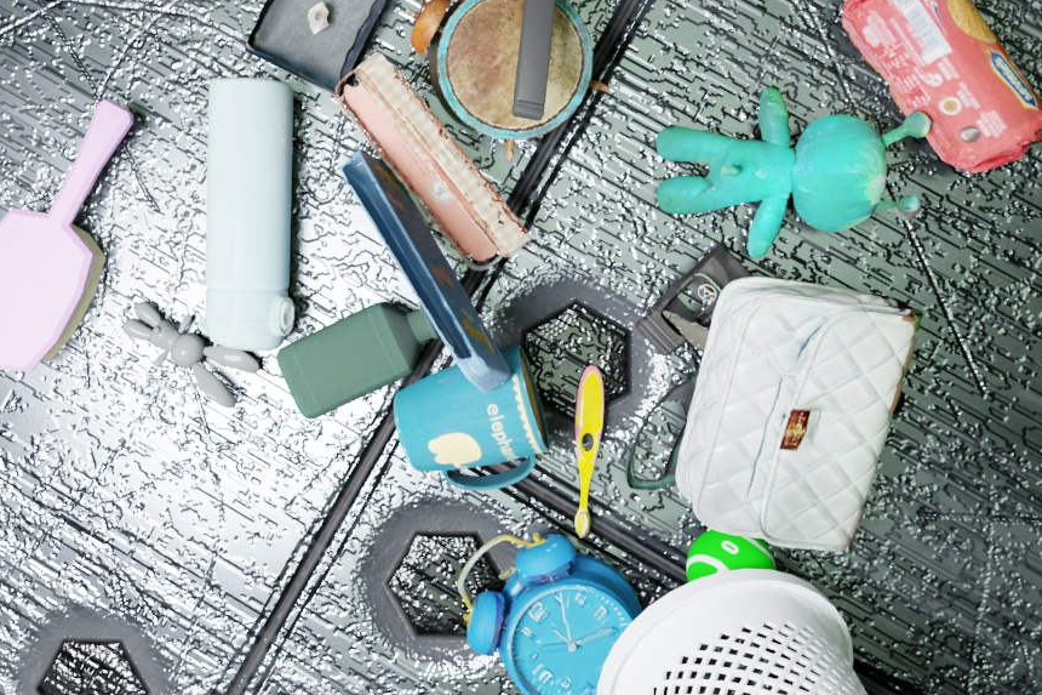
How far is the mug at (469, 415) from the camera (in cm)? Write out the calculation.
Edges: (400, 443), (538, 400)
True size across the view ≈ 11.1 cm
Size in pixels = √((538 − 400)² + (443 − 400)²) = 145 px
Focal length ≈ 1110 px
Distance = focal length × true size ÷ size in pixels = 1110 × 11.1 ÷ 145 = 85.0 cm
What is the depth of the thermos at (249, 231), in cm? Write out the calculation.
Edges: (254, 78), (249, 351)
True size across the view ≈ 21.2 cm
Size in pixels = √((254 − 249)² + (351 − 78)²) = 273 px
Distance = focal length × true size ÷ size in pixels = 1110 × 21.2 ÷ 273 = 86.2 cm
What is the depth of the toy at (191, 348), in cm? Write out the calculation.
Edges: (123, 323), (235, 400)
True size across the view ≈ 10.9 cm
Size in pixels = √((235 − 123)² + (400 − 323)²) = 136 px
Distance = focal length × true size ÷ size in pixels = 1110 × 10.9 ÷ 136 = 89.0 cm
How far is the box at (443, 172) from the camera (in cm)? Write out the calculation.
Edges: (355, 68), (506, 257)
True size across the view ≈ 18.4 cm
Size in pixels = √((506 − 355)² + (257 − 68)²) = 242 px
Distance = focal length × true size ÷ size in pixels = 1110 × 18.4 ÷ 242 = 84.4 cm
